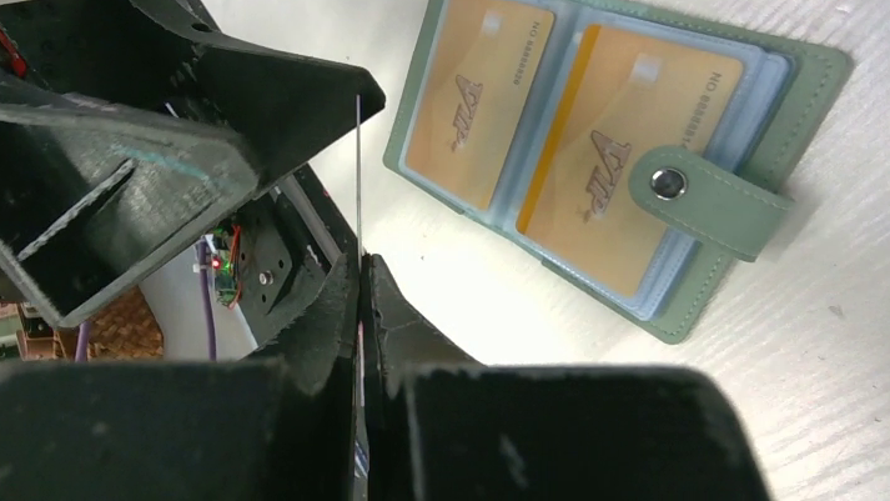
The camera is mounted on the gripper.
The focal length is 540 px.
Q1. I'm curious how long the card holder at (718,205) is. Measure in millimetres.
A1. 163 millimeters

